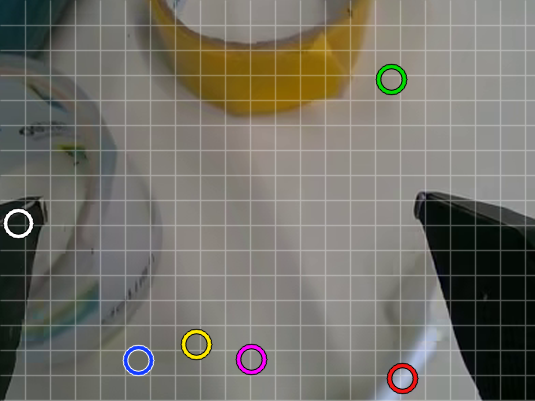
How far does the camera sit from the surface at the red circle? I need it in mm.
155 mm
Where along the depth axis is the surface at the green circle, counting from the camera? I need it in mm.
203 mm
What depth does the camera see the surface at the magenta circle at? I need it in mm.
171 mm
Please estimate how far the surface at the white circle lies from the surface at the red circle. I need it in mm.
112 mm
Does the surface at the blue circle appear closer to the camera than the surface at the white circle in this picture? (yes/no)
no
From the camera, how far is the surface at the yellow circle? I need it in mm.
174 mm
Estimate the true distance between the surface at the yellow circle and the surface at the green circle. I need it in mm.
118 mm
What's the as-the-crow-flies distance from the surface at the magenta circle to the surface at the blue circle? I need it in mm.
36 mm
